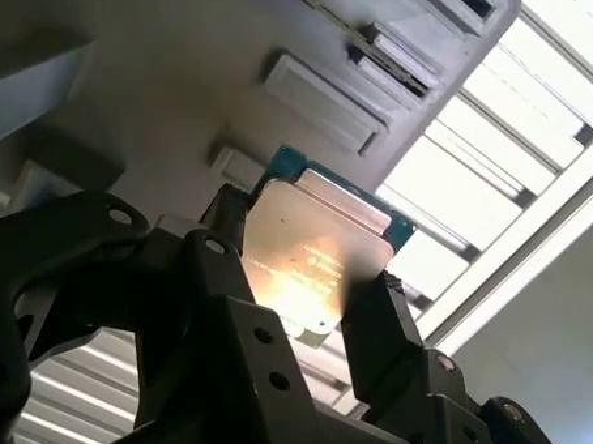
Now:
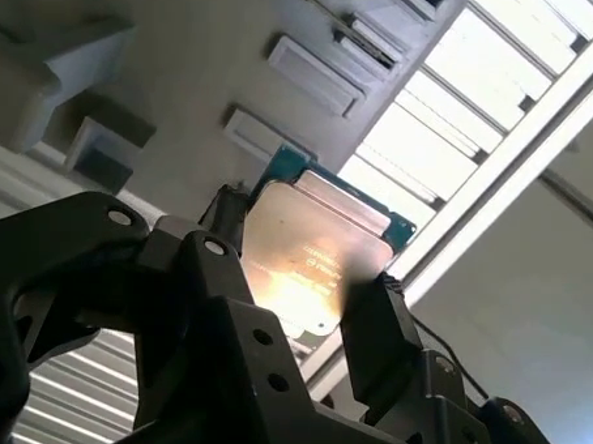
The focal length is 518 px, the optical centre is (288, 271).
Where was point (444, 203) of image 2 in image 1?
[479, 253]
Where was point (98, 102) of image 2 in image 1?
[46, 139]
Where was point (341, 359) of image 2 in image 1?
hidden
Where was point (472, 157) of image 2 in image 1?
[515, 198]
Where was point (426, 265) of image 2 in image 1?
[459, 320]
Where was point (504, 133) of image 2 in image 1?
[557, 172]
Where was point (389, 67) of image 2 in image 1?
[421, 94]
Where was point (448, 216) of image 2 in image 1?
[483, 268]
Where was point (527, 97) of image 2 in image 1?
[586, 126]
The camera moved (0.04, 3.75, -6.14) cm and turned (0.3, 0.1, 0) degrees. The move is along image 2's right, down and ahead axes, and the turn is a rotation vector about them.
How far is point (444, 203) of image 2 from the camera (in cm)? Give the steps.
Same point in image 1: (479, 253)
Lens distortion: small
With the camera's turn undone = (479, 253) rotated by (-0.3, -0.1, 0) degrees = (478, 256)
Parallax in y = 256 − 203 = 53 px
Pixels from centre = 256 − 271 = -15 px
Depth = (focal length × move down − pixels from centre × move ahead) / parallax = (518 × 3.75 − (-15) × (-6.14)) / 53 = (1942.5 − 92.1) / 53 = 1850.4 / 53 = 34.9 cm
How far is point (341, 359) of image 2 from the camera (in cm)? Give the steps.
Same point in image 1: hidden, so can't triangulate
Estimated depth ≈ 41.3 cm
